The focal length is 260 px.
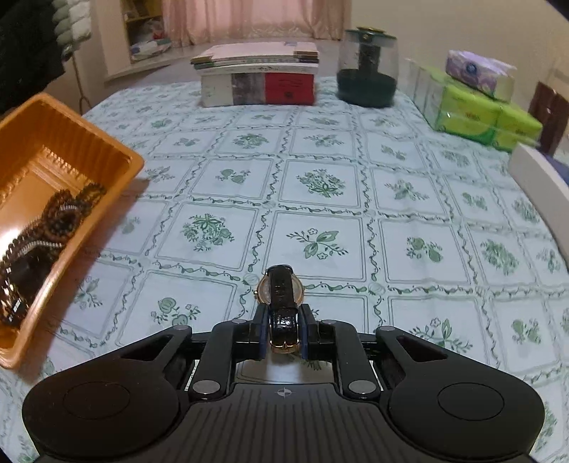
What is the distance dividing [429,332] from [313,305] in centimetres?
9.1

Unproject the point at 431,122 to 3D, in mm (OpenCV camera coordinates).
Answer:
(281, -233, 407)

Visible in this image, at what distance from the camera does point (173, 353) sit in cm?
6.9

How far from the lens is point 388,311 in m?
0.182

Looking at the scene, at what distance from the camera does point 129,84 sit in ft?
3.978

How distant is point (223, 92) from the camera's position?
0.444m

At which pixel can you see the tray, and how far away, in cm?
(135, 160), 26.0 cm

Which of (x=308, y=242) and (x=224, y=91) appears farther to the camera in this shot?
(x=224, y=91)

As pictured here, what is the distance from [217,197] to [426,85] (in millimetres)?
478

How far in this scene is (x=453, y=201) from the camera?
261 mm

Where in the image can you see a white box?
(541, 178)

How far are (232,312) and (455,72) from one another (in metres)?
0.611

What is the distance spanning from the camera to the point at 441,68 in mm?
946

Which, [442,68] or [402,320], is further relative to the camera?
[442,68]

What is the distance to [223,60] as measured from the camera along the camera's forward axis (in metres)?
0.389

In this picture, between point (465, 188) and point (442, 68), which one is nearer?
point (465, 188)

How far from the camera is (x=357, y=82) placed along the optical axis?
16.77 inches

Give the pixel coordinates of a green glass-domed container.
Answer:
(366, 75)

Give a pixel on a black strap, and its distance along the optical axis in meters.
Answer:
(281, 292), 0.135 meters

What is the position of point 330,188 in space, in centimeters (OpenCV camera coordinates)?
(5.0, -6.1, 27.7)

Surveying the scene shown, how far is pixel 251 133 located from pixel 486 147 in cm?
41.9
